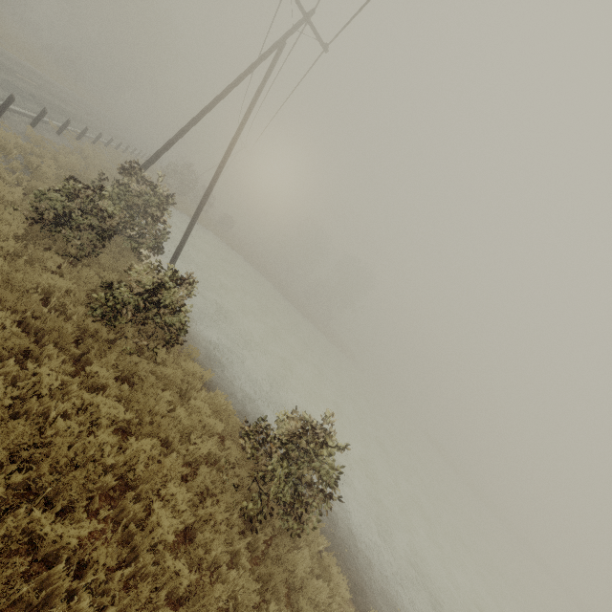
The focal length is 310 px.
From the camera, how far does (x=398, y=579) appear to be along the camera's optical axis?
9852mm

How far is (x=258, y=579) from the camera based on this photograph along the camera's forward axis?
5.25 metres

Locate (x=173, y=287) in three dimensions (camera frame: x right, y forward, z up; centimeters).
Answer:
(-332, 766, 47)

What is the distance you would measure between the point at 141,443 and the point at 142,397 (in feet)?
3.81

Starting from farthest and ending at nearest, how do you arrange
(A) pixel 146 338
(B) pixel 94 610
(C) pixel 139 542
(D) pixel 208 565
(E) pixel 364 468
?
(E) pixel 364 468
(A) pixel 146 338
(D) pixel 208 565
(C) pixel 139 542
(B) pixel 94 610

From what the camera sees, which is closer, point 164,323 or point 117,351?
point 117,351

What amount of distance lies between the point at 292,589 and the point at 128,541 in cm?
355

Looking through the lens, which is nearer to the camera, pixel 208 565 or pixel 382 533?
pixel 208 565

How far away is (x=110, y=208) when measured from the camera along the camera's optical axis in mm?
8383

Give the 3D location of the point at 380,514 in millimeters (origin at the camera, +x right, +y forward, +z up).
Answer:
(3126, 12906, -8813)

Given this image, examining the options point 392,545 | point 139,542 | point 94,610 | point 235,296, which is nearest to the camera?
point 94,610

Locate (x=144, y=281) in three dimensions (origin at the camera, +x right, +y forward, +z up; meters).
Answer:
(-3.89, 7.39, 0.59)

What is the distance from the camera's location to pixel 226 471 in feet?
22.3

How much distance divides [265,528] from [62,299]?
6503 mm

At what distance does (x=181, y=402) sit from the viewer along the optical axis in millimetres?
7207

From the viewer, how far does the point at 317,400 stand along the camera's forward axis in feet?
62.6

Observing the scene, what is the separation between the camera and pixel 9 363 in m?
4.69

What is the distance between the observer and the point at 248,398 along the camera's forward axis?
1113 centimetres

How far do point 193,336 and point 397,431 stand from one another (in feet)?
101

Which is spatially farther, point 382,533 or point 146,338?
point 382,533

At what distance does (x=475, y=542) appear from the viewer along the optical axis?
81.7ft
